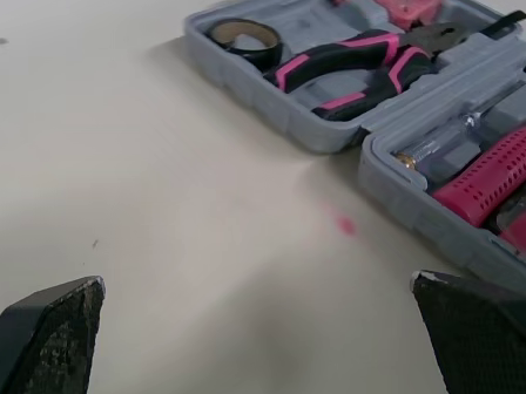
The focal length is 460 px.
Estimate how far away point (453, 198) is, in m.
0.183
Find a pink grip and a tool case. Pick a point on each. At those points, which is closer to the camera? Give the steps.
Pink grip: at (472, 196), depth ≈ 18.5 cm
Tool case: at (480, 67), depth ≈ 25.2 cm
Compare the depths: 18.5 < 25.2
Closer: pink grip
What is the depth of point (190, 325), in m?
0.152
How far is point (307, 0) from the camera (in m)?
0.293
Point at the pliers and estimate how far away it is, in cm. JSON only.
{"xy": [408, 53], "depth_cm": 25.0}
